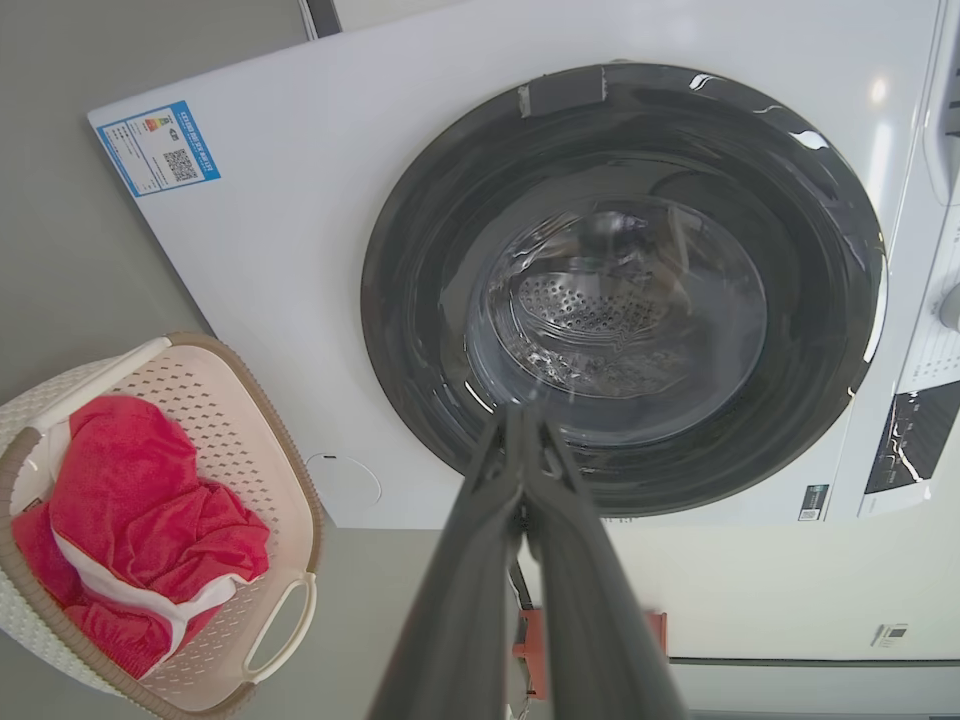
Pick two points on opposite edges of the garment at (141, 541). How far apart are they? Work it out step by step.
Physical size ≈ 19.4 cm
Edges: (65, 453), (208, 619)
Apparent size = sqrt((208 - 65)^2 + (619 - 453)^2) = 219 px
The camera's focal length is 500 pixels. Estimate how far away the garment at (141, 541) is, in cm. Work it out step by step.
Depth = focal length * physical size / apparent size = 500 * 19.4 / 219 = 44.3 cm
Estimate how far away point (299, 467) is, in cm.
52.6
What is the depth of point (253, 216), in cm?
49.4
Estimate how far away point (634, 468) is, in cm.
60.6
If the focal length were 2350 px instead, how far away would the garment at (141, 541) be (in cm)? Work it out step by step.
Depth = focal length * physical size / apparent size = 2350 * 19.4 / 219 = 208.2 cm
